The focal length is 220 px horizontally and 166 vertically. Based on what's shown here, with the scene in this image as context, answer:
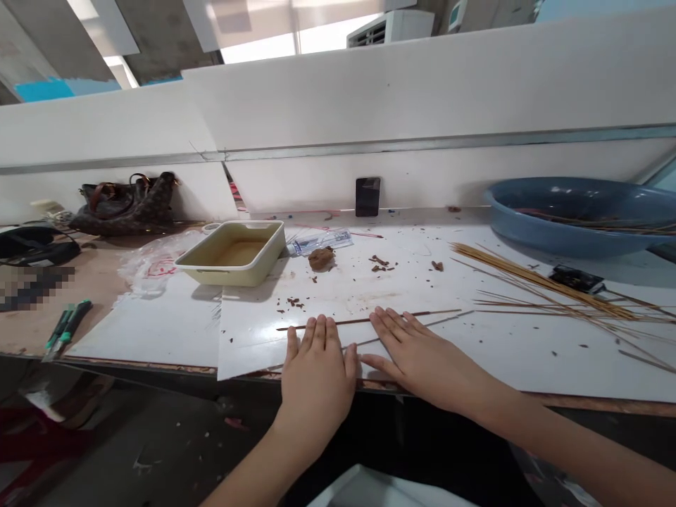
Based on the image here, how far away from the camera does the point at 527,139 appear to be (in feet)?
2.022

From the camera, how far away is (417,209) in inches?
32.93

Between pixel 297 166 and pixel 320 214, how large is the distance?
239 mm

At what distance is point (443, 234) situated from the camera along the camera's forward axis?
680 mm

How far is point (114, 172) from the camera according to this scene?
2.333ft

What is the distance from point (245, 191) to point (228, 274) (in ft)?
1.652

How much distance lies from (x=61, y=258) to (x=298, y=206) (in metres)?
0.841

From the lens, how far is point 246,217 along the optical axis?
818 millimetres

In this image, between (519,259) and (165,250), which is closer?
(165,250)

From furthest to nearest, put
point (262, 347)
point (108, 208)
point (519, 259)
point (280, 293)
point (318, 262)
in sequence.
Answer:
point (108, 208), point (519, 259), point (318, 262), point (280, 293), point (262, 347)

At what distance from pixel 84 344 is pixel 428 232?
0.888m

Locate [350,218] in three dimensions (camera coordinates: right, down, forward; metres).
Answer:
(0.039, -0.165, 0.787)

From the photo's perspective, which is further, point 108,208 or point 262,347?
point 108,208

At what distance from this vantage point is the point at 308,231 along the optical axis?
699 mm

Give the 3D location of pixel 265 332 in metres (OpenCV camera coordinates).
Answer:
(-0.132, 0.189, 0.379)

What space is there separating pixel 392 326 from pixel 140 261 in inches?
23.59

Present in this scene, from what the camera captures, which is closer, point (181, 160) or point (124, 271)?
point (124, 271)

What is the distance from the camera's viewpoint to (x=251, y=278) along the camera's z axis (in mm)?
440

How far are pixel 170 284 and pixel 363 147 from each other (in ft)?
2.296

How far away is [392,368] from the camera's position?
0.990ft

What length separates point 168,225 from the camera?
0.729m

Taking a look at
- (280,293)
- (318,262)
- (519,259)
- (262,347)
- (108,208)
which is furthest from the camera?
(108,208)

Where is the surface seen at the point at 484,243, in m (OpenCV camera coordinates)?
(0.393, -0.036, 0.644)
